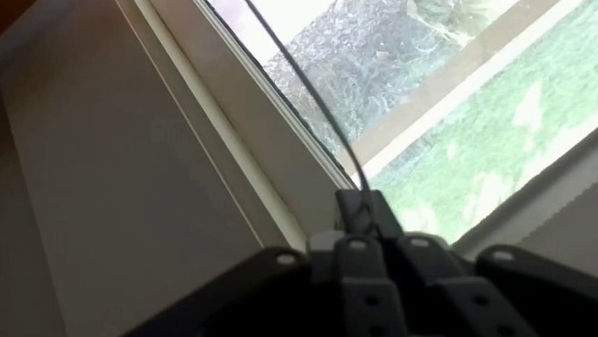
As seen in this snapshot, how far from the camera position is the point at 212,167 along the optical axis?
1.085ft

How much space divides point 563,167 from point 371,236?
0.132 m

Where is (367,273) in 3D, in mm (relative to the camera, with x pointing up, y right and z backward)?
(-24, 15, -117)

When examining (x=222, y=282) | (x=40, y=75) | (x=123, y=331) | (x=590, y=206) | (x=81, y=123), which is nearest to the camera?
(x=222, y=282)

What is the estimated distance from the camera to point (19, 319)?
0.359 meters

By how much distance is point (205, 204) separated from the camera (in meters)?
0.318

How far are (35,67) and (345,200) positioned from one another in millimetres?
420

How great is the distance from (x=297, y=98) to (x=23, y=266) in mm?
252

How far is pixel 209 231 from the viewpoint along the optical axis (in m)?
0.308

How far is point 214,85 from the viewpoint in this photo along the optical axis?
0.440 meters

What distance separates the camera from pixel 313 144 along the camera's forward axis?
1.261 ft

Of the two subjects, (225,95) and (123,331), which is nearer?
(123,331)

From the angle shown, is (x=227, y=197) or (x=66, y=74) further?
(x=66, y=74)

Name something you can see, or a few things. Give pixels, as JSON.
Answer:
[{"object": "thin pull cord", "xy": [282, 49]}]

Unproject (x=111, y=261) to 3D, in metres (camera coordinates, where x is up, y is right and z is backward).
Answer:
(-0.061, -0.123, -0.331)

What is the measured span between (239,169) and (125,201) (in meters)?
0.086

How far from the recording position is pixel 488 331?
92 millimetres

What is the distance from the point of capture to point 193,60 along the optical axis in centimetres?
46.5
